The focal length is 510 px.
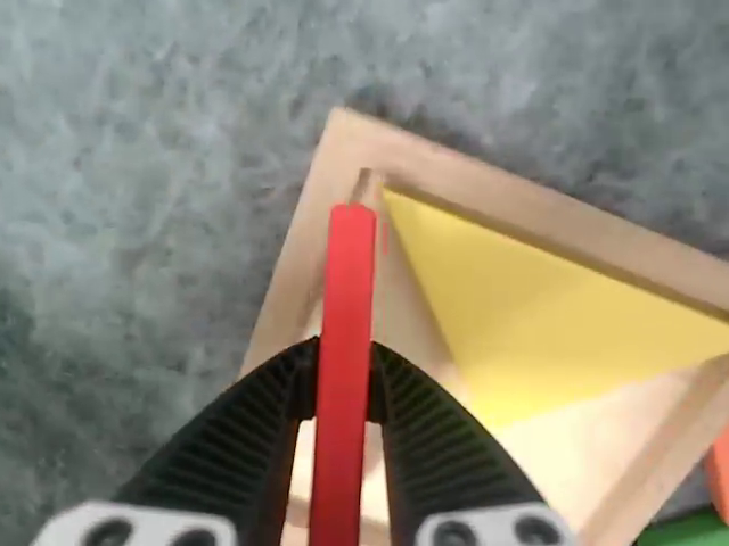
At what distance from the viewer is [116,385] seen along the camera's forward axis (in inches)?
5.79

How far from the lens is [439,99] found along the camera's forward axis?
11.8cm

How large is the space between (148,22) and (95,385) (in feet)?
0.322

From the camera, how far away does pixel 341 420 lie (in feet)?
0.342

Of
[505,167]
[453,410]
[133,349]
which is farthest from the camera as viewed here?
[133,349]

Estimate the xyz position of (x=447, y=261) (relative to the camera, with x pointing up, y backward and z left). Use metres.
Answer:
(0.003, -0.119, -0.017)

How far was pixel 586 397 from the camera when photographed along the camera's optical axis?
129 millimetres

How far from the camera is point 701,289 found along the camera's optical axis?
0.121 meters

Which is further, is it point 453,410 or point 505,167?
point 505,167

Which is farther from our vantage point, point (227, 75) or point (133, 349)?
point (133, 349)

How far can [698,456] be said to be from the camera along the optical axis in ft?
0.447

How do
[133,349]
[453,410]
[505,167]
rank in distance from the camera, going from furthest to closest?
[133,349]
[505,167]
[453,410]

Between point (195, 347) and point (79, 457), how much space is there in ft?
0.180

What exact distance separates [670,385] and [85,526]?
135mm

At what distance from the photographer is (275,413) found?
0.328 ft

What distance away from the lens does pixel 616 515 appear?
14.6cm

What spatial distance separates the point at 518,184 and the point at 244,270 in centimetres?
7.2

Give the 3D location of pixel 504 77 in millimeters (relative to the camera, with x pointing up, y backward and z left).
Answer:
(44, -116, -29)

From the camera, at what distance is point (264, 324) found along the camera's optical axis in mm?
131

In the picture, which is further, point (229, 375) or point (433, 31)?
point (229, 375)

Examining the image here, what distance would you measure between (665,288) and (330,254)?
0.259 feet

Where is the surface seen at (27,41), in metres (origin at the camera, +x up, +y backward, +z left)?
(0.053, -0.117, 0.080)

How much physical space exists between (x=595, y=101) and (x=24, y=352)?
0.163 metres
